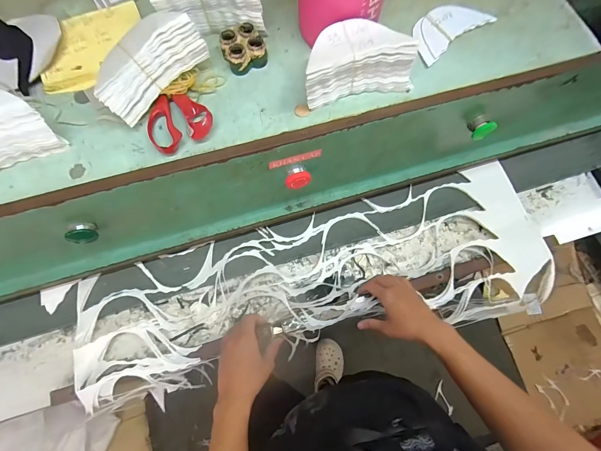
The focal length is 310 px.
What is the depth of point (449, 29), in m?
0.473
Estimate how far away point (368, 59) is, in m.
0.367
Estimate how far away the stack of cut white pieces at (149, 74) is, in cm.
38.1
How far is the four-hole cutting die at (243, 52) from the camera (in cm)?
43.4
